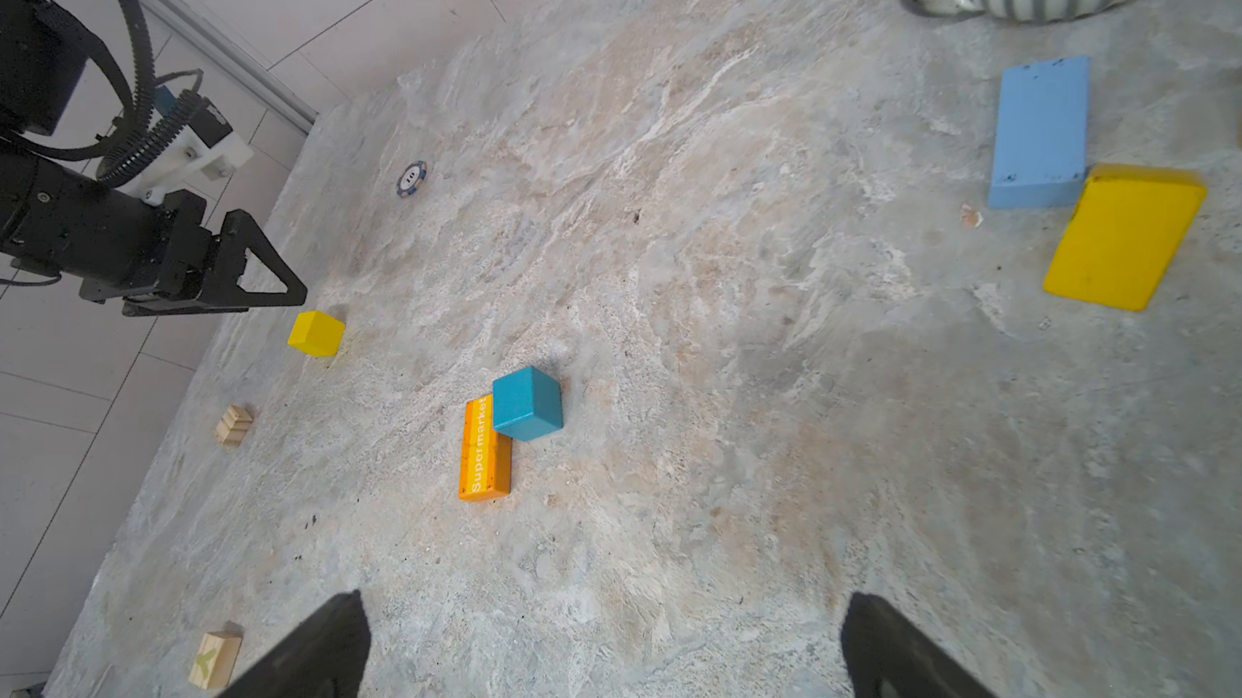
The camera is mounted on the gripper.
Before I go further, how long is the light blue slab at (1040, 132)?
Around 63 mm, longest side.

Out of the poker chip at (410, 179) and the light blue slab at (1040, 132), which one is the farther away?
I'd go with the poker chip.

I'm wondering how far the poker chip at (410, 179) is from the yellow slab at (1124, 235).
Roughly 519 mm.

